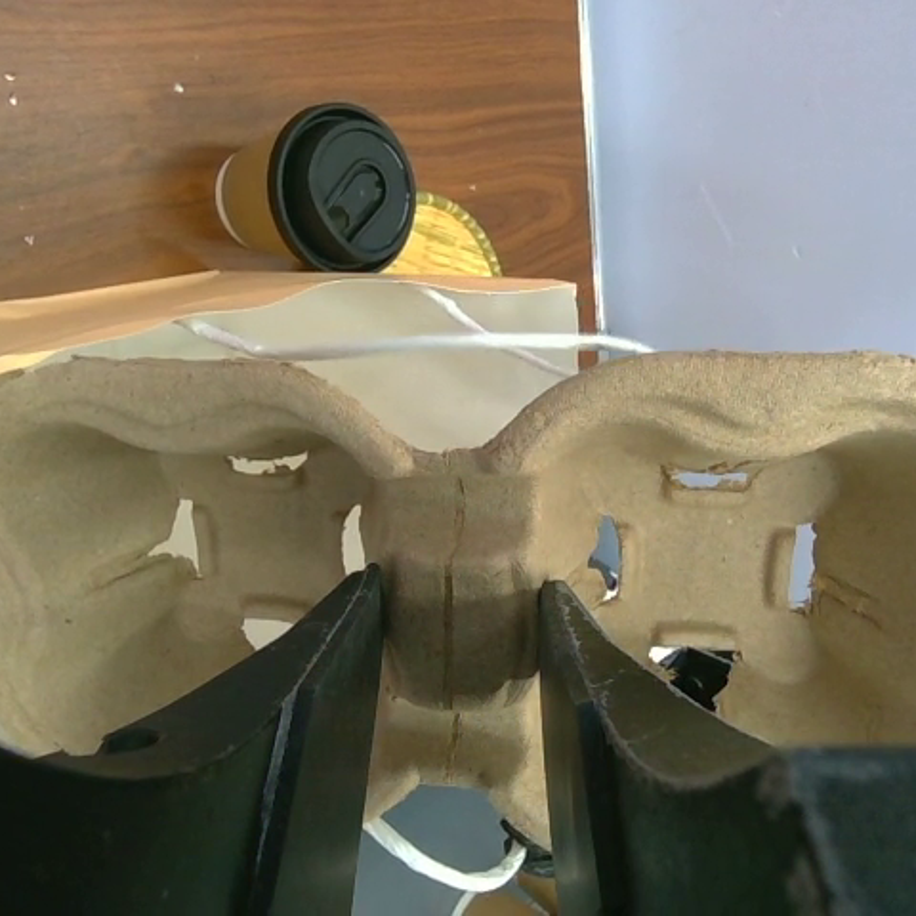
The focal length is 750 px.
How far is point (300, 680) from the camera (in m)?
0.09
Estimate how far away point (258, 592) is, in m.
0.17
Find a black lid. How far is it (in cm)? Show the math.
Location: (342, 189)
Endpoints: (341, 104), (341, 270)
Span in pixels = 270 - 104 = 166 px
True span ≈ 8.4 cm
Depth = focal length · true span / span in pixels = 750 · 8.4 / 166 = 38.0 cm
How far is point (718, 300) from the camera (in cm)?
71.0
